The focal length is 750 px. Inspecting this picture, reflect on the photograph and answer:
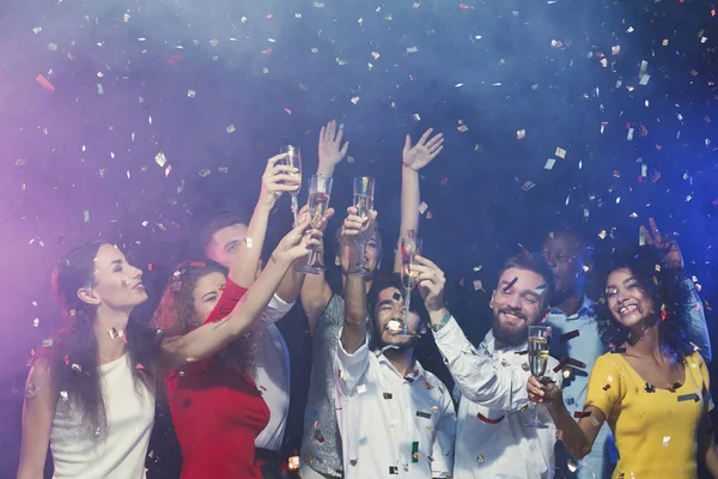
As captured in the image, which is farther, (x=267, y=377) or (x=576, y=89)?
(x=576, y=89)

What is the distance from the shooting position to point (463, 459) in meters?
3.05

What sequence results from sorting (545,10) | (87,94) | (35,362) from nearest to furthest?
(35,362) < (87,94) < (545,10)

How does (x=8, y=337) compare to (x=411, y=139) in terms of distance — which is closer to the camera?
(x=8, y=337)

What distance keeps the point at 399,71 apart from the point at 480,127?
1.93 ft

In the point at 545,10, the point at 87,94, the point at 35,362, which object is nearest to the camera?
the point at 35,362

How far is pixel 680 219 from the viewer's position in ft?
14.8

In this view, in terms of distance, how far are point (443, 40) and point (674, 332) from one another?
1906mm

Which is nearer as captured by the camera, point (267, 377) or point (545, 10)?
point (267, 377)

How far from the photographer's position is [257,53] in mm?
3670

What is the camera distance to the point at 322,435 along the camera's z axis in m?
3.19

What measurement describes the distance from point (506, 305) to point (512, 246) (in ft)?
3.25

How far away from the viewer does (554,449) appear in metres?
3.31

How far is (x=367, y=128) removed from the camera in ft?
12.9

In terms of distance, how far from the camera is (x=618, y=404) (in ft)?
10.1

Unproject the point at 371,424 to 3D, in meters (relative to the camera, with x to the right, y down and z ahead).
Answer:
(0.05, 0.74, 3.02)

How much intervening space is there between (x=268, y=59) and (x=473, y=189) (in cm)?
134

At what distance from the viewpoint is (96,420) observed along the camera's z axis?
2.82 metres

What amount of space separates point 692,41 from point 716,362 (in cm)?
188

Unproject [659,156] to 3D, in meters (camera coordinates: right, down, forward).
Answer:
(1.78, -0.49, 4.45)

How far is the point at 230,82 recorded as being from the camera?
12.0 feet

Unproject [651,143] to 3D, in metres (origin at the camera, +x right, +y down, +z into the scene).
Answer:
(1.72, -0.56, 4.41)

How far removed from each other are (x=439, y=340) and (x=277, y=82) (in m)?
1.62
